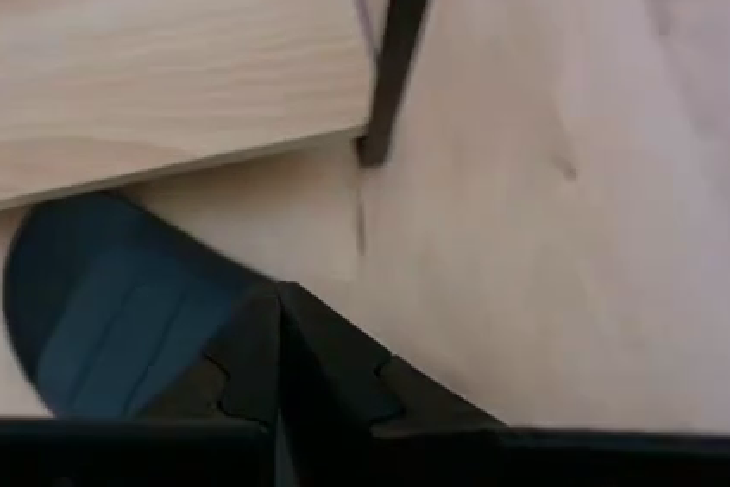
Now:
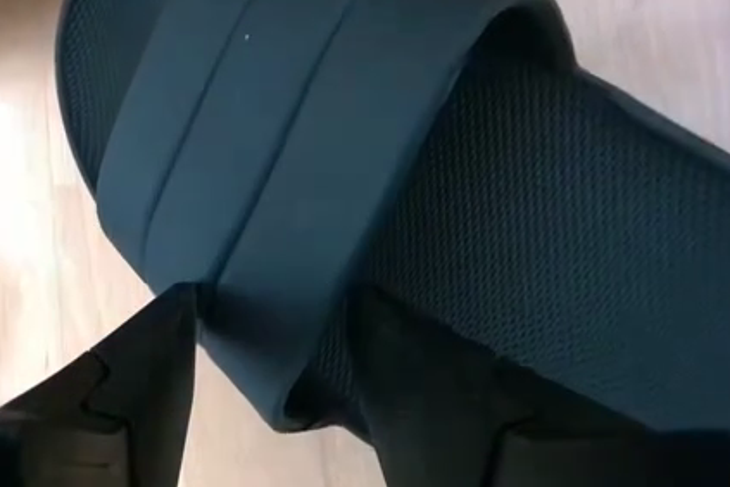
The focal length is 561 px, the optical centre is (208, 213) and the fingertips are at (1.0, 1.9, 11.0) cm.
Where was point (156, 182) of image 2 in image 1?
[79, 368]
